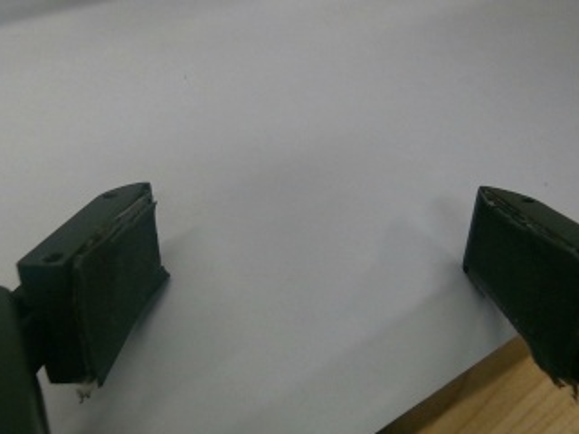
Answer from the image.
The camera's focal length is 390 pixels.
(1) Of the spot at pixel (534, 349) and the spot at pixel (33, 122), which one is farther from the camera?
Solution: spot at pixel (33, 122)
(2) Of the spot at pixel (455, 84) and the pale mat @ (294, 163), which one is farther from the camera?
Solution: spot at pixel (455, 84)
(3) Of the spot at pixel (80, 136) and the spot at pixel (565, 85), which one is farther from the camera?
Solution: spot at pixel (565, 85)
